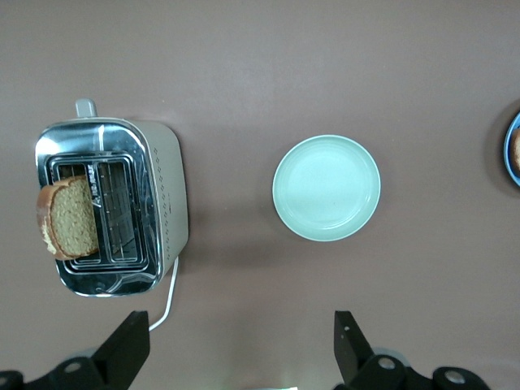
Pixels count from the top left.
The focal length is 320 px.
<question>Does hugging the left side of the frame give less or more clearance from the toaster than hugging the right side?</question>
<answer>less</answer>
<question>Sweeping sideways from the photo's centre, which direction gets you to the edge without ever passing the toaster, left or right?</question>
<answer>right</answer>
